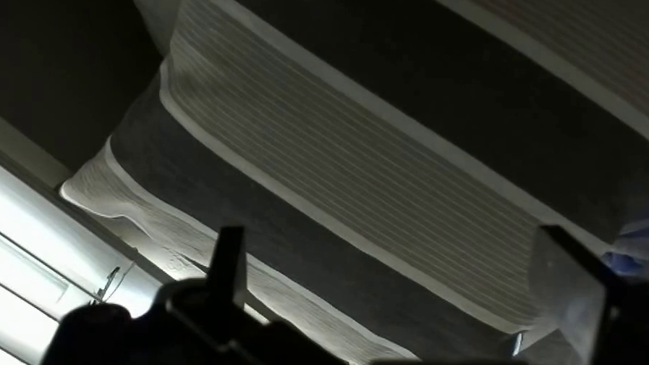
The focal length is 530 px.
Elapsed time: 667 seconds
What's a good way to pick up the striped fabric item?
Pinch a loose edge gently.
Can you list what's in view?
There is striped fabric, dark gripper parts, a bright area at the lower left and a bit of blue at the right edge.
How far away does the point located at (373, 140) sit from the point where this was shot? I need it in inches.
14
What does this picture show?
It is a dim, tilted close view of fabric with wide dark and light stripes, with dark gripper parts along the bottom and bright light at the lower left.
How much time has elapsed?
667 seconds have elapsed.
What's the depth of the spot at (381, 125) in this frame? I need it in inches.
13
Is the distance from the camera to the spot at (424, 39) greater than the distance to the spot at (370, 263)? Yes or no?
No.
